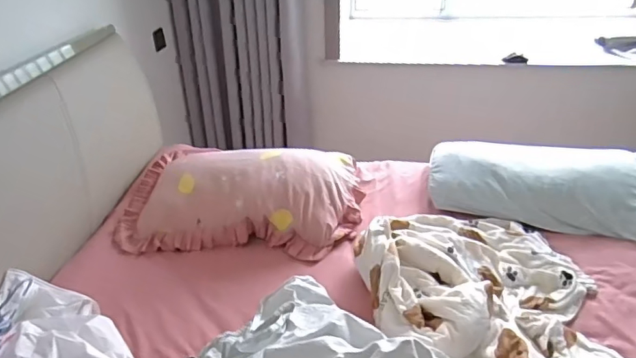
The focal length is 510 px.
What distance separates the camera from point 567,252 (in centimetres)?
148.2

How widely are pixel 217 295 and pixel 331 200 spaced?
1.389 ft

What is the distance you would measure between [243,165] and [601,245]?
1.070 metres

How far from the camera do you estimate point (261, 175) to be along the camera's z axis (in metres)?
1.499

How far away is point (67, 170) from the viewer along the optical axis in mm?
1354

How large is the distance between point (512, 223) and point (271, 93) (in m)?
1.417

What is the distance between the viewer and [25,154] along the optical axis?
124.4 cm

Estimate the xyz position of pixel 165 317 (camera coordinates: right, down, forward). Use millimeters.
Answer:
(-383, 345, 1271)

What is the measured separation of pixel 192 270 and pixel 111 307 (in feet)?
0.744

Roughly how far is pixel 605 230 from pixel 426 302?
2.446 ft

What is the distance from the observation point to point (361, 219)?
1558 millimetres

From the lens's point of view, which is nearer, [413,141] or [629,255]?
[629,255]

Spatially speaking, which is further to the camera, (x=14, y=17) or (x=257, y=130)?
(x=257, y=130)

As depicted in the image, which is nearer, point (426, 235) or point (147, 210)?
point (426, 235)

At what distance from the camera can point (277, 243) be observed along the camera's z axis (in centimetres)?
147.0

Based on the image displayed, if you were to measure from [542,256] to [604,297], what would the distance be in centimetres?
16.4

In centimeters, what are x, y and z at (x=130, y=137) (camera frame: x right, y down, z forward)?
(-62.2, -13.7, 165.7)

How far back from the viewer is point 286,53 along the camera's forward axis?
2.419 meters

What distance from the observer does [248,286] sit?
4.427 ft

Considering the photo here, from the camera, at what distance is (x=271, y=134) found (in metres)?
2.616

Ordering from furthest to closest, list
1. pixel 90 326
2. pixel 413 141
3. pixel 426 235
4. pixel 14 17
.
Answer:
pixel 413 141, pixel 14 17, pixel 426 235, pixel 90 326

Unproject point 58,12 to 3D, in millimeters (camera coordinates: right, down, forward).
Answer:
(-850, -544, 1608)

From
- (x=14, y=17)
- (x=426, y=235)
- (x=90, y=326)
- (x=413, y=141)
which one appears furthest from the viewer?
(x=413, y=141)
